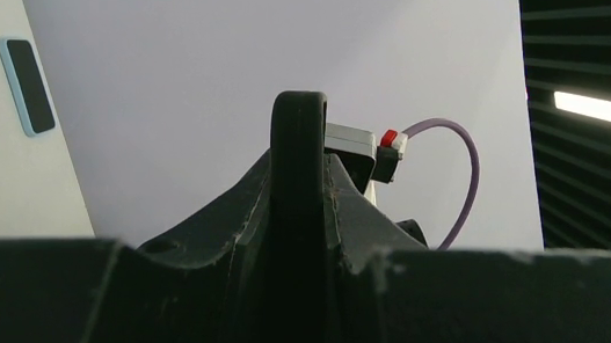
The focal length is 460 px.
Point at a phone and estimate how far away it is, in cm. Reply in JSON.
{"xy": [15, 51], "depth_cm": 67.6}
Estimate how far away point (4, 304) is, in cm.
3.1
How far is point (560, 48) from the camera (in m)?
2.700
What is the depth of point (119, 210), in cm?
86.5
